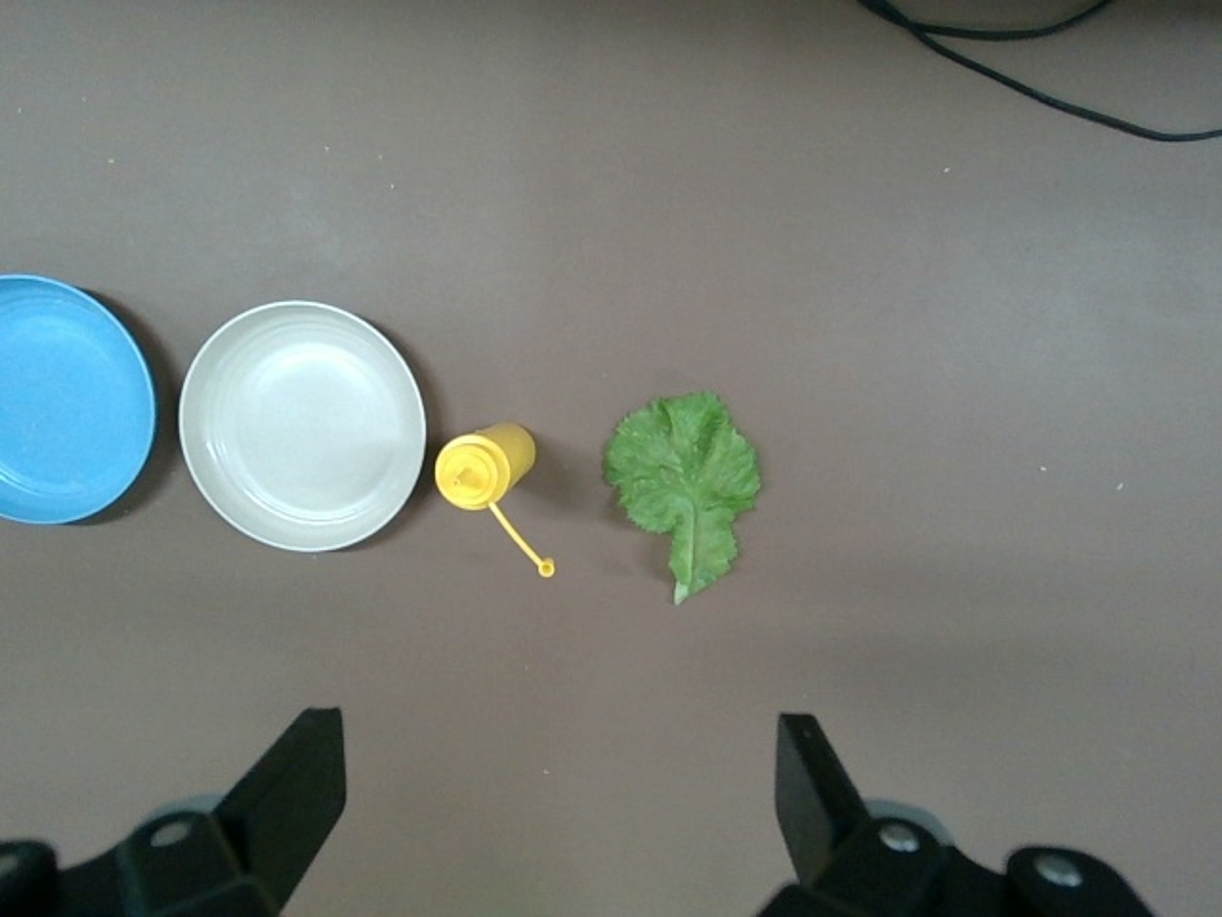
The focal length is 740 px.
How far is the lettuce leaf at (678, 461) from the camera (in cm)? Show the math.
True span ≈ 14.1 cm
Opposite edges: (648, 406), (732, 558)
Span in pixels = √((732 - 648)² + (558 - 406)²) = 174 px
Depth = focal length · true span / span in pixels = 740 · 14.1 / 174 = 60.0 cm
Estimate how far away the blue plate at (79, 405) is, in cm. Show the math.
True span ≈ 18.3 cm
Opposite edges: (78, 291), (78, 518)
Span in pixels = 518 - 291 = 227 px
Depth = focal length · true span / span in pixels = 740 · 18.3 / 227 = 59.7 cm
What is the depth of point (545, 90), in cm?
56.6
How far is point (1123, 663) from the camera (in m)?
0.613
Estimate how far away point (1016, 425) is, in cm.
58.9
